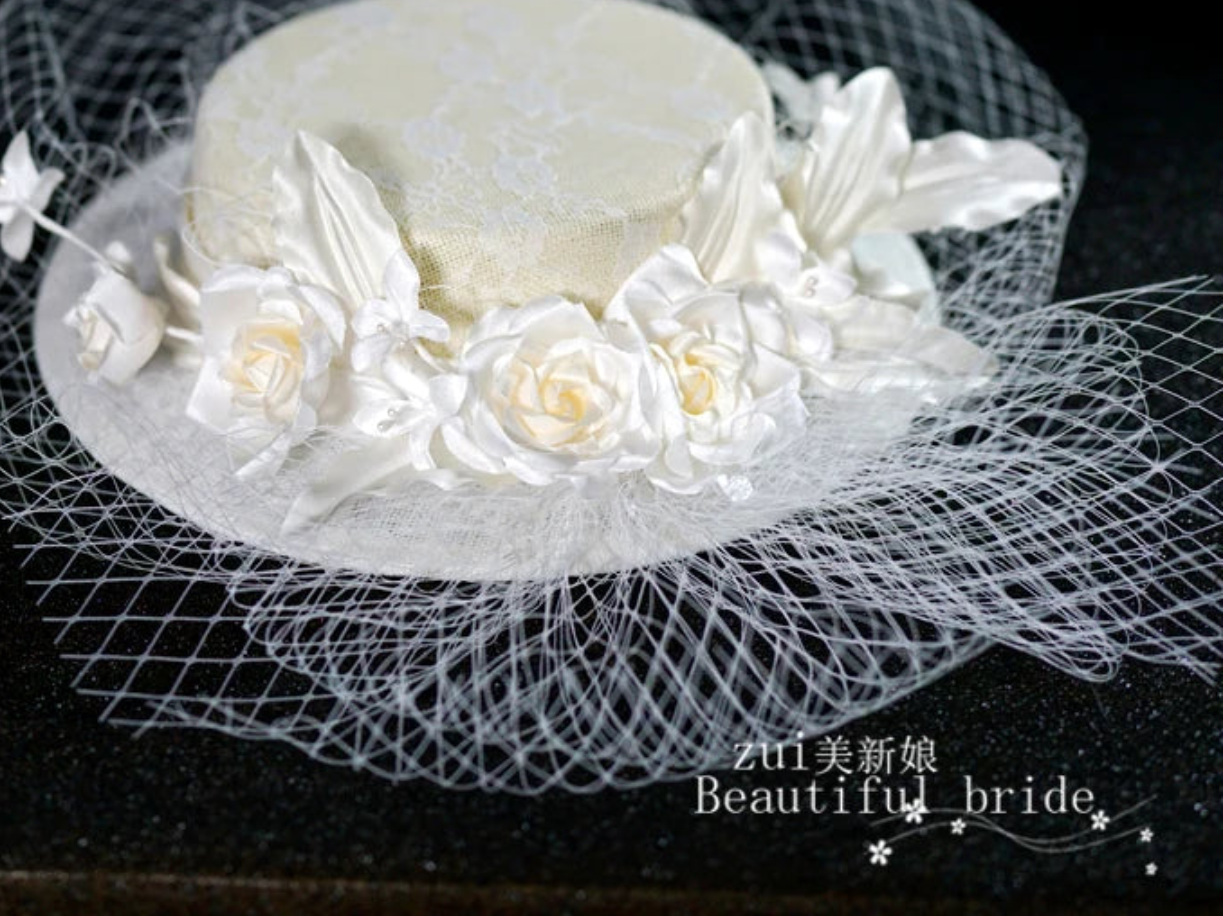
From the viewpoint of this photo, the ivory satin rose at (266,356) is 700 mm away.
